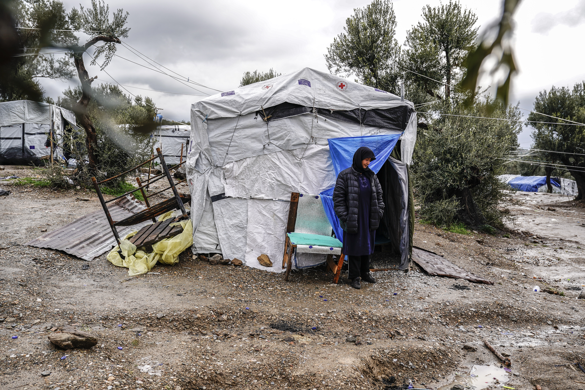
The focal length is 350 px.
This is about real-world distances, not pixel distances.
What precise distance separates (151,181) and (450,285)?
19.2 feet

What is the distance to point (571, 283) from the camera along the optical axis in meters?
6.35

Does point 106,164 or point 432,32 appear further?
point 106,164

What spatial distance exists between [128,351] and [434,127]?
35.7ft

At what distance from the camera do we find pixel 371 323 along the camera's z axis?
4.09 m

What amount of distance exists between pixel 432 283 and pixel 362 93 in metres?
3.40

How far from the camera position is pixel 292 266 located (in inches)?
224

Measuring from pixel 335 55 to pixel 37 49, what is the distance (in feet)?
52.0

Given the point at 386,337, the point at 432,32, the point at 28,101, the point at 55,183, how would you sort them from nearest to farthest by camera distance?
the point at 28,101 < the point at 386,337 < the point at 432,32 < the point at 55,183

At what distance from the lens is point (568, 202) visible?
22.5 m

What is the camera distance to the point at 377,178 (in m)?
5.44

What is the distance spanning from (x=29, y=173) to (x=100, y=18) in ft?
43.5

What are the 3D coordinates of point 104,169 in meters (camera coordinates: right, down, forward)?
(-5.95, -0.82, 10.93)

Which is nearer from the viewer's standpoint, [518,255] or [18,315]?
[18,315]

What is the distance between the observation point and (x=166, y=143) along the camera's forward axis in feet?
66.1

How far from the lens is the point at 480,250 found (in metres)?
8.44

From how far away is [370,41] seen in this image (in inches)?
563

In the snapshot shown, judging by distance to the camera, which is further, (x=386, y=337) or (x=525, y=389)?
(x=386, y=337)

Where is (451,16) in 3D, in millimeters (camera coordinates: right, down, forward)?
(3532, -3954, 7660)

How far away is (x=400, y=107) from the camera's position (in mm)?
6035

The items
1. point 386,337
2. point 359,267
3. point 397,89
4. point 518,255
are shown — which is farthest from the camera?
point 397,89

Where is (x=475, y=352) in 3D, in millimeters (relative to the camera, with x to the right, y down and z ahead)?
(1965, 1689, 3709)

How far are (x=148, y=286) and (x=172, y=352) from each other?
6.06 feet
